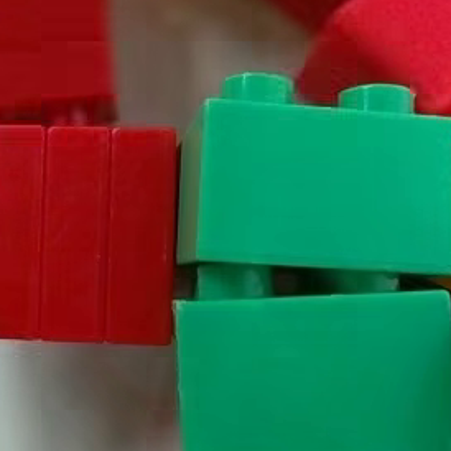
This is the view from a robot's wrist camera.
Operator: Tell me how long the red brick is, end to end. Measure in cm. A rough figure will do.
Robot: 3 cm
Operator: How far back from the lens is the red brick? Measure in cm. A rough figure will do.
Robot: 9 cm
